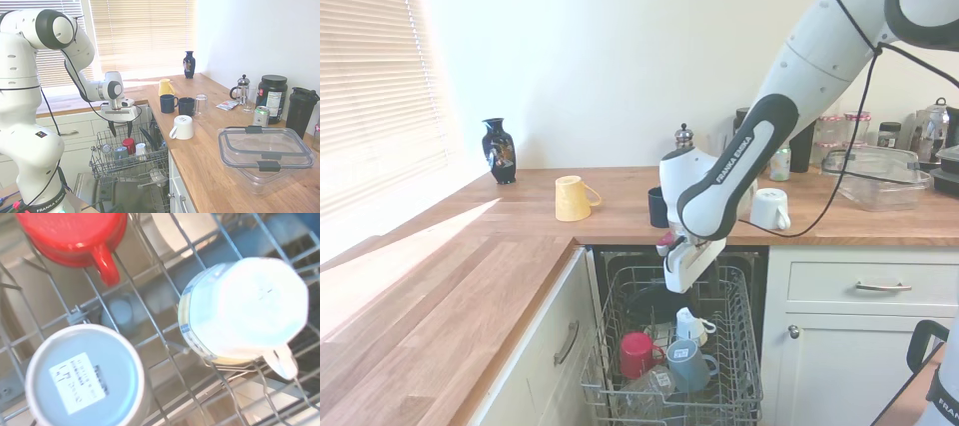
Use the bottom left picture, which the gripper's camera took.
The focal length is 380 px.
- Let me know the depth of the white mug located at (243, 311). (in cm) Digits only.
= 25.8
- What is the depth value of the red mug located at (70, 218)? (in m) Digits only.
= 0.279
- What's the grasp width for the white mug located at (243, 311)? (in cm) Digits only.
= 10.2
